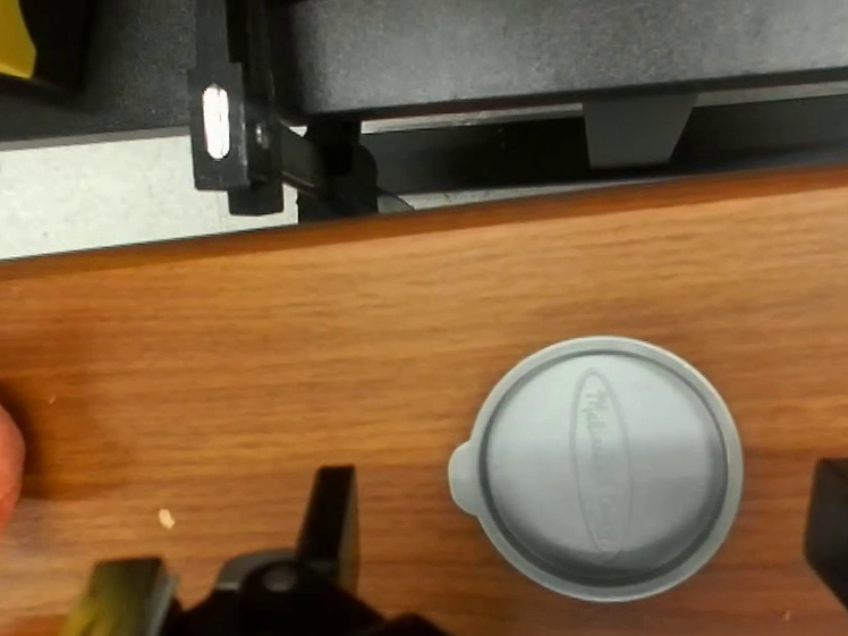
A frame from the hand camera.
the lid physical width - 65 millimeters.
